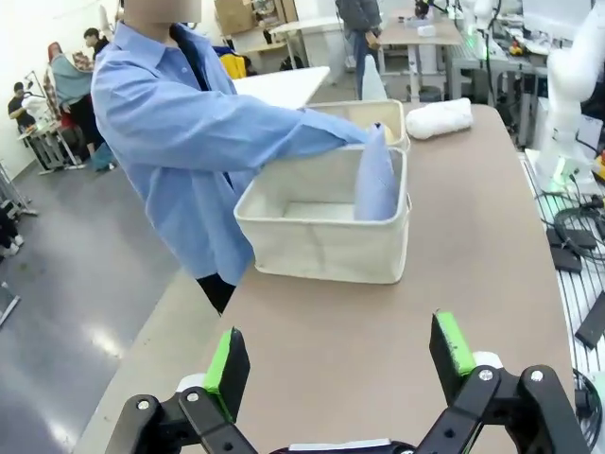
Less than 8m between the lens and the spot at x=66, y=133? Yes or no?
Yes

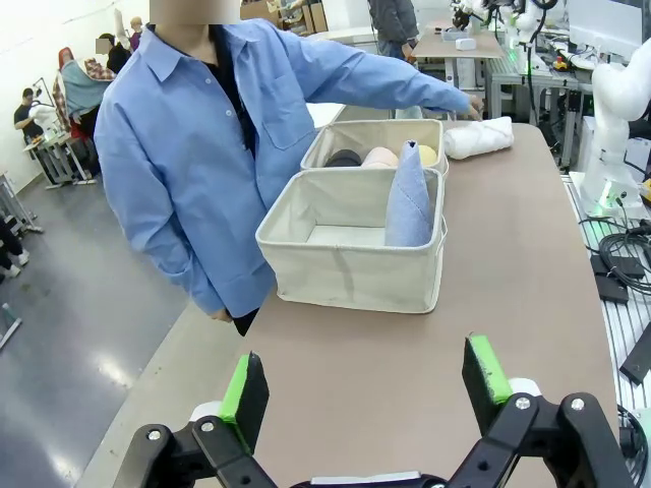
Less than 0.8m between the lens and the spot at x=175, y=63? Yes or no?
Yes

